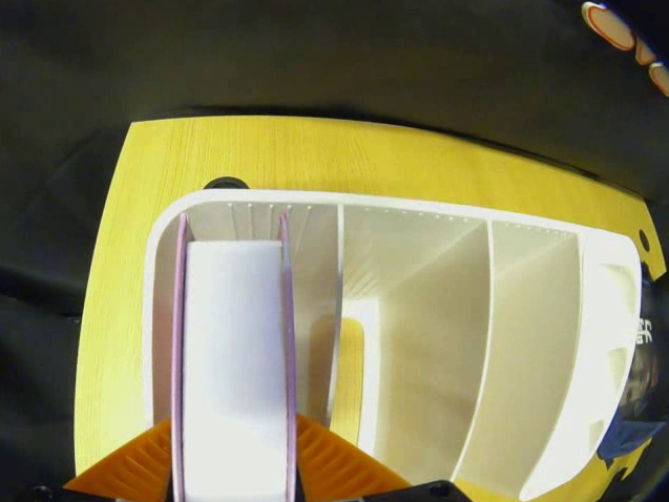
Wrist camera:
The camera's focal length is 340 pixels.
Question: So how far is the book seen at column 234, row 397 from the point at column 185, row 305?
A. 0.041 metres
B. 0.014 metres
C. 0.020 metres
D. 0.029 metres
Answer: A

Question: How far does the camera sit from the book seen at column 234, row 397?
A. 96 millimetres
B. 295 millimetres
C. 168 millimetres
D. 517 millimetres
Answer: A

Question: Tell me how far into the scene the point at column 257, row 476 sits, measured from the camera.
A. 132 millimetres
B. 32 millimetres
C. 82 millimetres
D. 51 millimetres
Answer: C

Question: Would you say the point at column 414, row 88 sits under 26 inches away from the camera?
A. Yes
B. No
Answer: A

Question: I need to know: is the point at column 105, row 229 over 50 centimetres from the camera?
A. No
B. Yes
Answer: A

